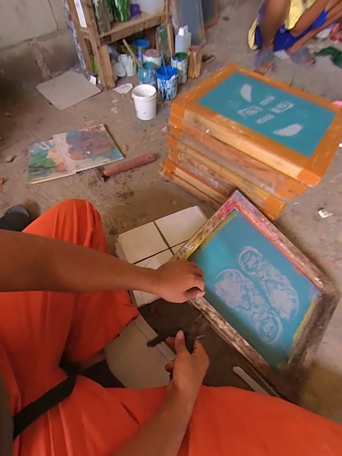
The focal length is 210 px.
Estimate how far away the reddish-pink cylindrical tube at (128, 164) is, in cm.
96.7
